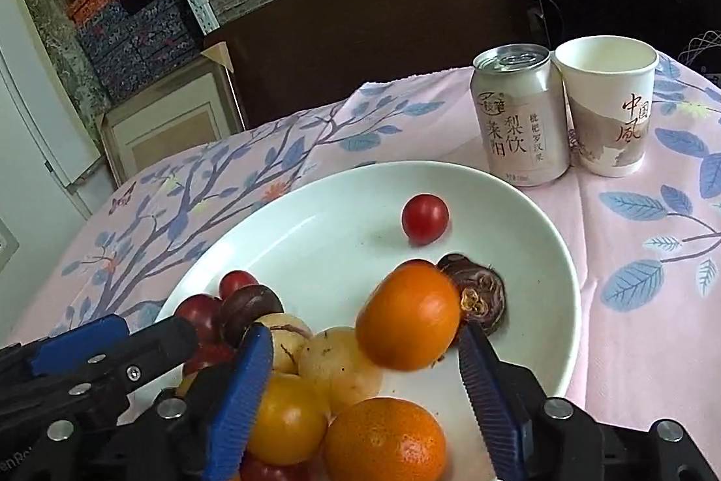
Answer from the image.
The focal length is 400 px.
1. If the image is split into two equal columns numbered 0 and 1 from the left, which holds the paper cup, column 0 or column 1?
column 1
2. Put a dot at the midpoint of the paper cup and the orange at <409, 316>: is the orange at <409, 316> to the dot's left or right?
left
3. Someone facing the camera is told to glance toward the plate at <528, 241>. With 12 o'clock straight ahead, should they glance nearer 9 o'clock or 3 o'clock?
9 o'clock
